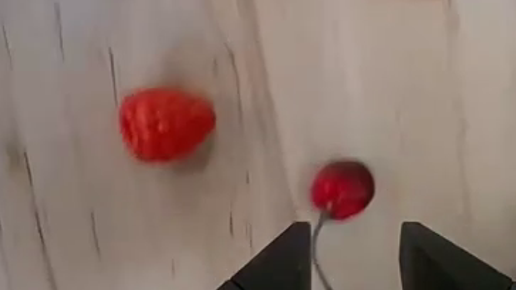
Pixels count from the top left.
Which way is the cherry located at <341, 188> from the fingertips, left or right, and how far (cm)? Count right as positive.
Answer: -0.3
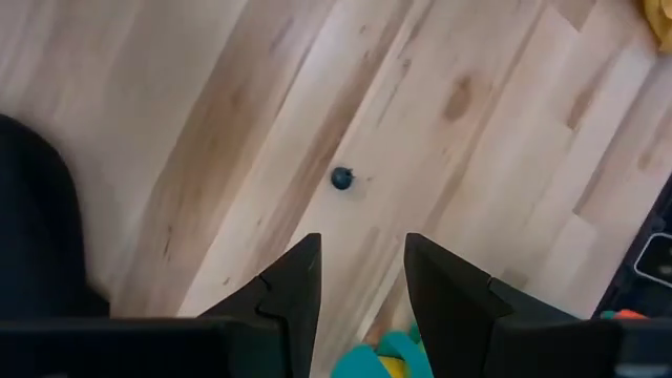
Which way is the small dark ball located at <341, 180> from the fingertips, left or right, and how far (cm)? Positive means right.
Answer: -0.8
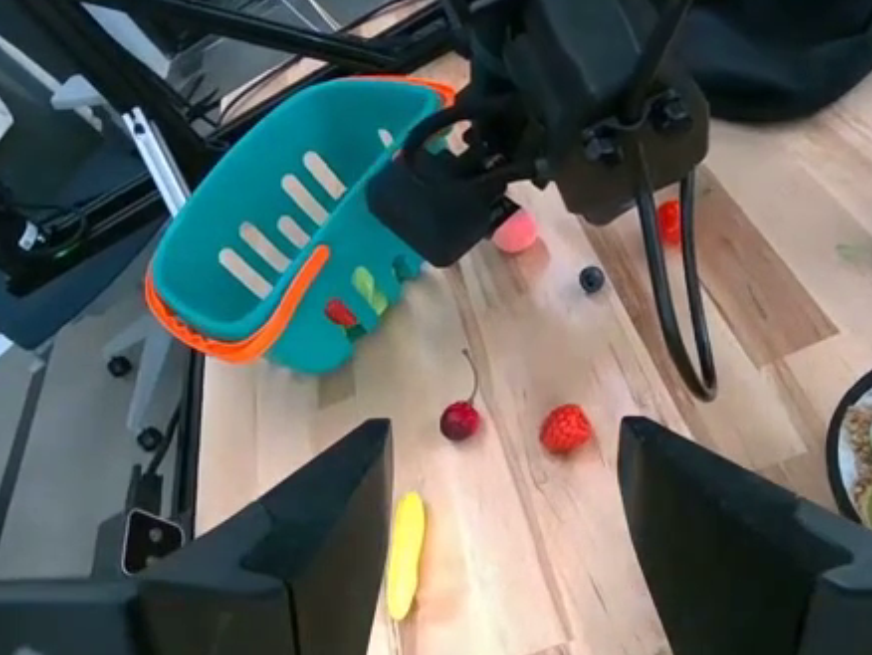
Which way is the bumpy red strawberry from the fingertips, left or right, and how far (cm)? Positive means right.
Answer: 4.8
